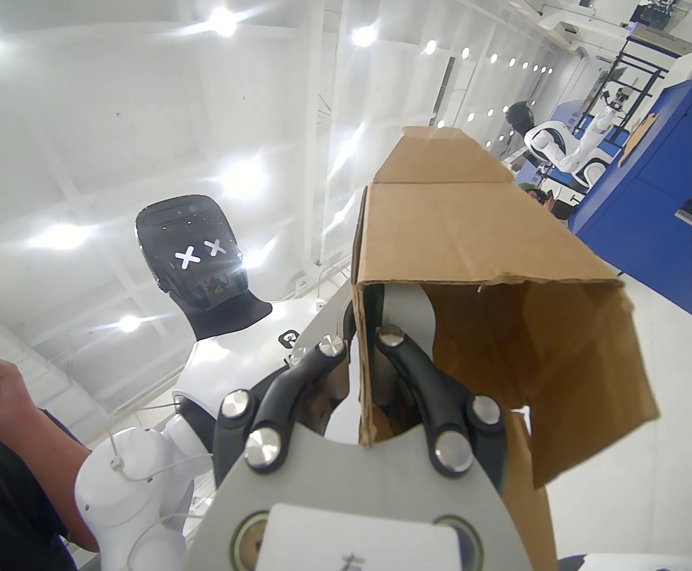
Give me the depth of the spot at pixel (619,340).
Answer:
0.076 metres
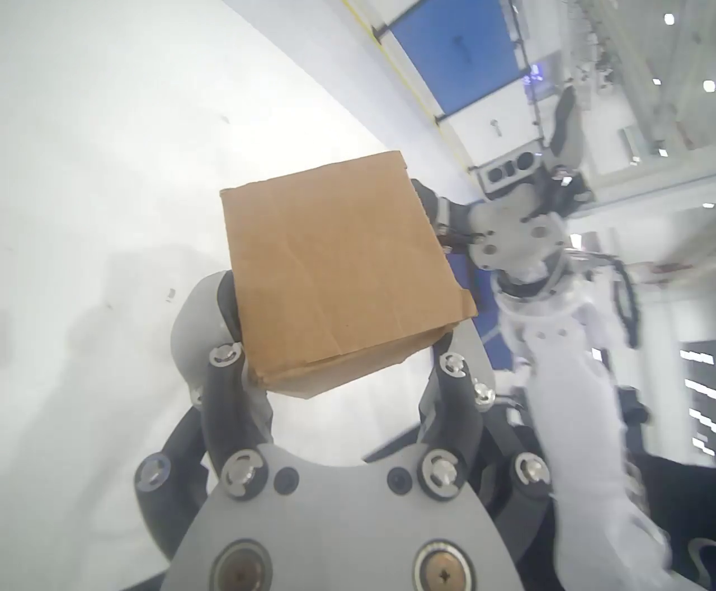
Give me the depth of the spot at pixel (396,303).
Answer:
0.095 metres
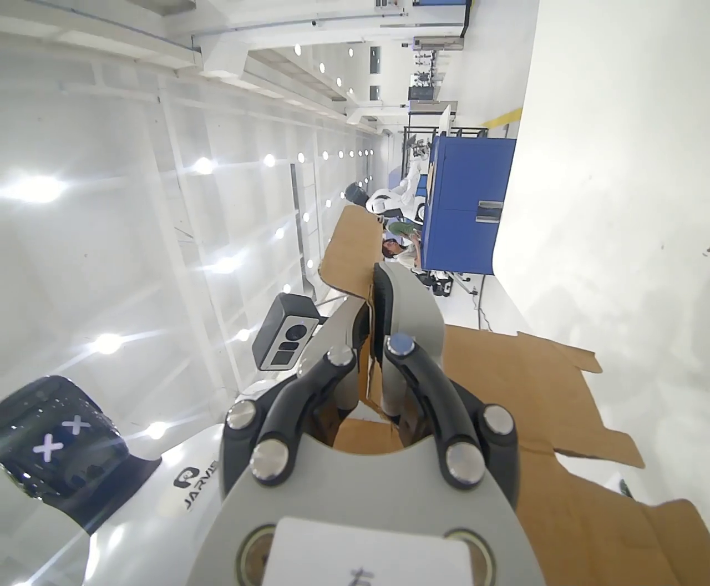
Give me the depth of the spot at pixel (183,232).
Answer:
3.802 metres
